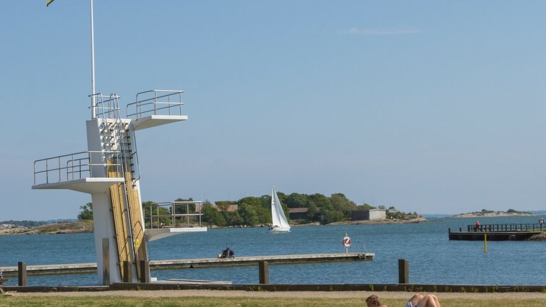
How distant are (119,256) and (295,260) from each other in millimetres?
34020

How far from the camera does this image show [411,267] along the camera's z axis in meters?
59.1

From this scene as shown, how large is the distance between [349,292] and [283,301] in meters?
2.95

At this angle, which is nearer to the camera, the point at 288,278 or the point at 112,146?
the point at 112,146

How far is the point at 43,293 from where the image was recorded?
78.9ft

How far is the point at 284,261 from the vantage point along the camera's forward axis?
6047cm

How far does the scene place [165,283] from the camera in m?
24.5

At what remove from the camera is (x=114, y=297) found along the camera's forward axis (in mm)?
21309

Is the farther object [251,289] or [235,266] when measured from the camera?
[235,266]

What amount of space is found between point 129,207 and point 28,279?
25540 mm

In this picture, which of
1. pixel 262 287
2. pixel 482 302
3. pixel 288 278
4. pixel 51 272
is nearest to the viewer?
pixel 482 302

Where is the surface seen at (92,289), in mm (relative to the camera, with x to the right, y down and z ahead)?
(-5505, 4155, 25125)

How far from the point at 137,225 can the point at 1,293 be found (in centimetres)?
629

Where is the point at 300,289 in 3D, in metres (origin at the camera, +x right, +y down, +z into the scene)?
(0.73, 3.68, 22.13)

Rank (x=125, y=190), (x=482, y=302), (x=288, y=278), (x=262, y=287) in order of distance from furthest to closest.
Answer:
1. (x=288, y=278)
2. (x=125, y=190)
3. (x=262, y=287)
4. (x=482, y=302)

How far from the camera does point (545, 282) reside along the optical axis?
43.4 meters

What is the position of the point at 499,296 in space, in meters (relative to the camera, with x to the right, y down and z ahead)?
(5.35, 3.37, 19.36)

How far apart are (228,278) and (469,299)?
31000 mm

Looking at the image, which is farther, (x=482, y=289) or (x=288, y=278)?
(x=288, y=278)

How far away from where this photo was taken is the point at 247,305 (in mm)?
18325

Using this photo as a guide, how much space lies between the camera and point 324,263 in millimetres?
59768

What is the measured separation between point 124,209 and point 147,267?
264 cm

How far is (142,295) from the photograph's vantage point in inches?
869
